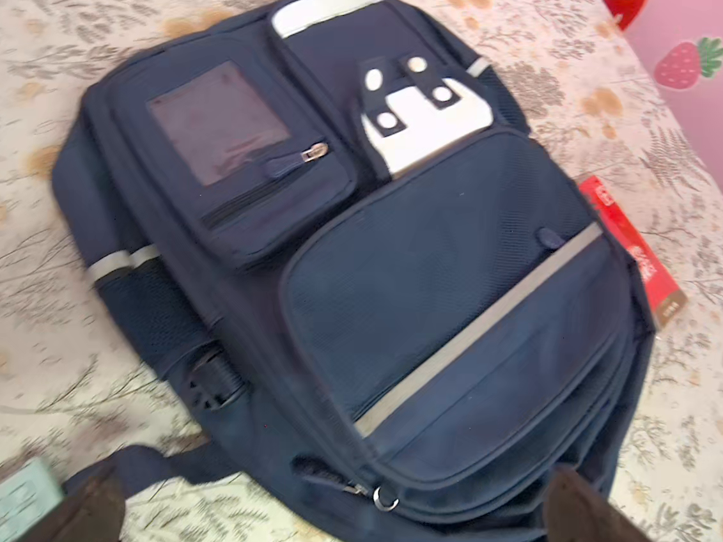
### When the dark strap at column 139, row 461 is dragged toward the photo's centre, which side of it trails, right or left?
left

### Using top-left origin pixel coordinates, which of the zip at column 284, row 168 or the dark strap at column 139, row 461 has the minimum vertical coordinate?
the zip

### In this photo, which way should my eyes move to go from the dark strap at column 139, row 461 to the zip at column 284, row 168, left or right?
right

